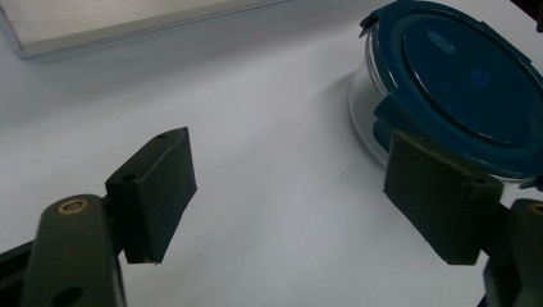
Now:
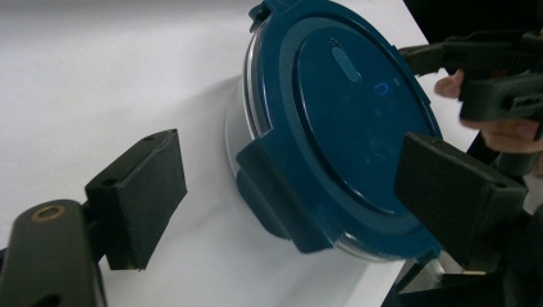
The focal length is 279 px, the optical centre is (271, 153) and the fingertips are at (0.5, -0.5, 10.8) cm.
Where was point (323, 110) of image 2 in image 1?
[431, 76]
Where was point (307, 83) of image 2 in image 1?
[415, 60]
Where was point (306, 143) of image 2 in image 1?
[423, 96]
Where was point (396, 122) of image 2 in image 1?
[498, 79]
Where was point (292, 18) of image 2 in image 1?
[393, 19]
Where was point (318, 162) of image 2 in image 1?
[434, 107]
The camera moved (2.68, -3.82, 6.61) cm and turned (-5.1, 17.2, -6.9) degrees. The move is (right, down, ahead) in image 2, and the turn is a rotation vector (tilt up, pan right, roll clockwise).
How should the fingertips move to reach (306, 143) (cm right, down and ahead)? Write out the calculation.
In image 1: (423, 96)
Lens distortion: small
Without the rotation = (423, 96) rotated by (5.1, -17.2, 6.9) degrees = (335, 90)
Parallax in y = 90 - 143 = -53 px
Pixels from centre = 90 - 153 = -63 px
Depth = (focal length * move down - pixels from centre * move ahead) / parallax = (279 * (-3.82) - (-63) * 6.61) / (-53) = (-1065.78 - (-416.43)) / (-53) = -649.35 / (-53) = 12.3 cm
Right of the camera = (x - centre x) * depth / focal length = (306 - 271) * 12.3 / 279 = 1.5 cm
Down from the camera = (y - centre y) * depth / focal length = (143 - 153) * 12.3 / 279 = -0.4 cm
From the fingertips = (right, down, depth) - fingertips = (1.5, -0.4, 12.3) - (0.5, -0.5, 10.8) = (1.0, 0.1, 1.5) cm
Between the fingers? maybe
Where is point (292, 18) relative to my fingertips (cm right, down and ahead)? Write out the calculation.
In image 1: (393, 19)
Lens distortion: small
Without the rotation = (393, 19) rotated by (5.1, -17.2, 6.9) degrees = (321, 11)
Parallax in x = 321 - 292 = 29 px
Pixels from centre = 321 - 271 = 50 px
Depth = (focal length * move right - pixels from centre * move ahead) / parallax = (279 * 2.68 - 50 * 6.61) / 29 = (747.72 - 330.5) / 29 = 417.22 / 29 = 14.4 cm
Right of the camera = (x - centre x) * depth / focal length = (292 - 271) * 14.4 / 279 = 1.1 cm
Down from the camera = (y - centre y) * depth / focal length = (18 - 153) * 14.4 / 279 = -7.0 cm
From the fingertips = (right, down, depth) - fingertips = (1.1, -7.0, 14.4) - (0.5, -0.5, 10.8) = (0.6, -6.5, 3.6) cm
Between the fingers? no
